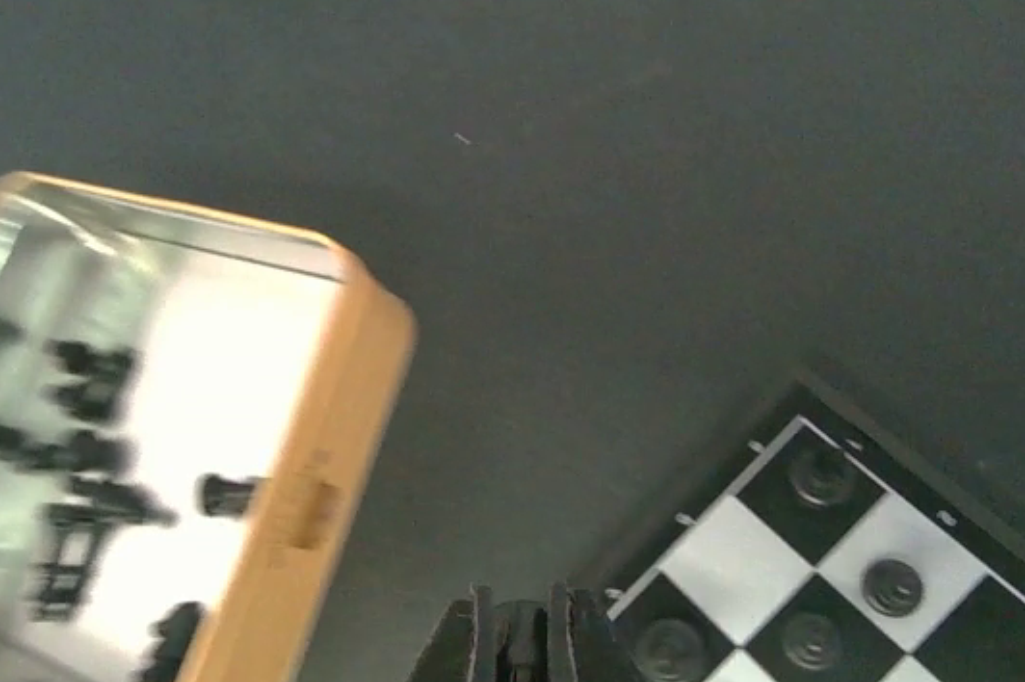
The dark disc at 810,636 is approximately 15 mm in width.
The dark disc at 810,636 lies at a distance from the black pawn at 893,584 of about 27 mm.
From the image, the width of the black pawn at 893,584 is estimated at 15 mm.
